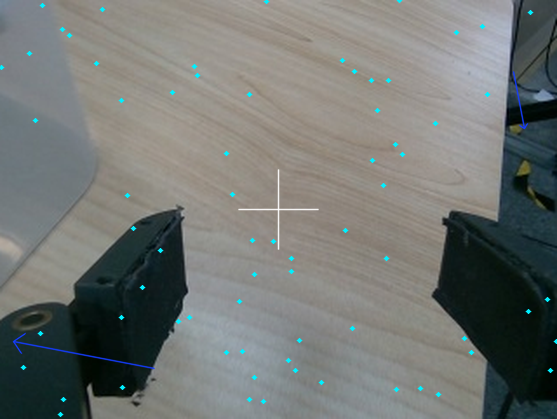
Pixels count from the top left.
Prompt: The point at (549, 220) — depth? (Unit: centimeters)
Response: 103.9 centimeters

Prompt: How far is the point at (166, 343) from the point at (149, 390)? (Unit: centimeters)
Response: 1.7 centimeters

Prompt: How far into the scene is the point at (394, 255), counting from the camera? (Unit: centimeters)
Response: 17.8 centimeters

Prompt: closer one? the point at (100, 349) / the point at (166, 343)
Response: the point at (100, 349)

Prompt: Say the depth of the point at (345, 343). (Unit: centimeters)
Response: 15.4 centimeters

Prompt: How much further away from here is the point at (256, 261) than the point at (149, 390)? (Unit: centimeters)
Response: 3.1 centimeters

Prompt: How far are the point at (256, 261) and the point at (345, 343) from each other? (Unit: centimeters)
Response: 5.0 centimeters

